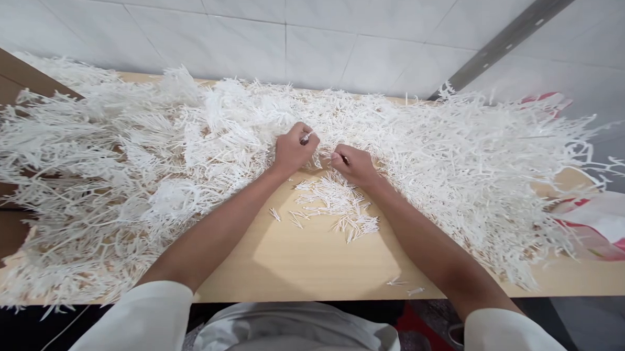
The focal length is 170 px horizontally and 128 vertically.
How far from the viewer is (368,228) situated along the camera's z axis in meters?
0.312

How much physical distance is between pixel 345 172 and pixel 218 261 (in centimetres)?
25.8

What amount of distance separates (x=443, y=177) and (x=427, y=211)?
0.096 metres

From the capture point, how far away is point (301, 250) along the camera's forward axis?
0.283 metres

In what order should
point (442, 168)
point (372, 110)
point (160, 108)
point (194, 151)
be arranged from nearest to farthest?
point (194, 151)
point (160, 108)
point (442, 168)
point (372, 110)

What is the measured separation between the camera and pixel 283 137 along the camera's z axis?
280mm

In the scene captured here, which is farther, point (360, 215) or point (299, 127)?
point (360, 215)

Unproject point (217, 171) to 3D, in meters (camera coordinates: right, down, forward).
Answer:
(-0.171, -0.010, 0.292)

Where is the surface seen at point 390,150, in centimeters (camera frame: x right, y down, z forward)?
(17.1, -7.3, 36.7)

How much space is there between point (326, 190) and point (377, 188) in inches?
3.63

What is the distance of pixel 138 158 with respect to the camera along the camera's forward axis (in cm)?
25.5

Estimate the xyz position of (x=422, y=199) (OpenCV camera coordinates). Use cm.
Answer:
(22.1, 6.4, 34.4)

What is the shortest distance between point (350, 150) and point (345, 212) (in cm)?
15.2

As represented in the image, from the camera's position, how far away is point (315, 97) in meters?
0.437

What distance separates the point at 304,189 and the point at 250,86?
13.73 inches

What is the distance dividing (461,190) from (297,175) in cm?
33.5

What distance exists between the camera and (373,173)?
289 mm

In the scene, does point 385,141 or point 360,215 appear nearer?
point 360,215

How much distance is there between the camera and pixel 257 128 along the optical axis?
0.948 ft

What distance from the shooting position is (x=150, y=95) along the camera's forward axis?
261 millimetres

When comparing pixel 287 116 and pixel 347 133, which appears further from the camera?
pixel 347 133

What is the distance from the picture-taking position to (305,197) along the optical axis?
0.319m

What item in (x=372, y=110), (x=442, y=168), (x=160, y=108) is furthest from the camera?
(x=372, y=110)
